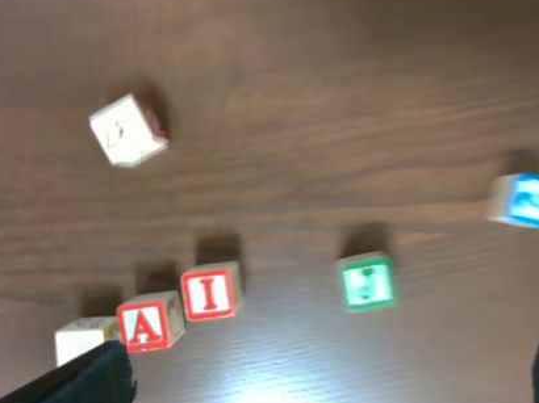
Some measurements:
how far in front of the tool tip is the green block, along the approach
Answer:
15.6 centimeters.
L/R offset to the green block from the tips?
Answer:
Right by 2.4 centimeters.
